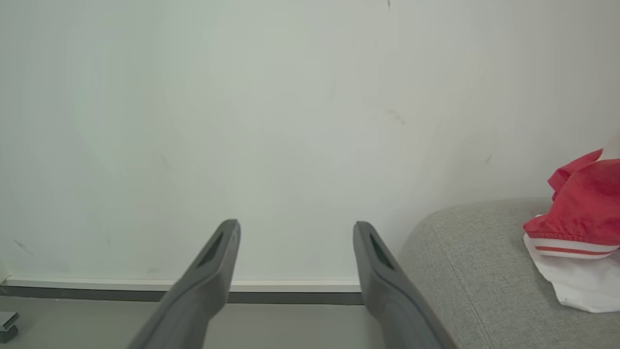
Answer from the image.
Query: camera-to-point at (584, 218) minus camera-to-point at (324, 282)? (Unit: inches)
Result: -16.1 in
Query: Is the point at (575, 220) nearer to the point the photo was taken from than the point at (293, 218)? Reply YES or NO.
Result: YES
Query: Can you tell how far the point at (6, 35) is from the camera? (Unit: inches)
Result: 19.0 in
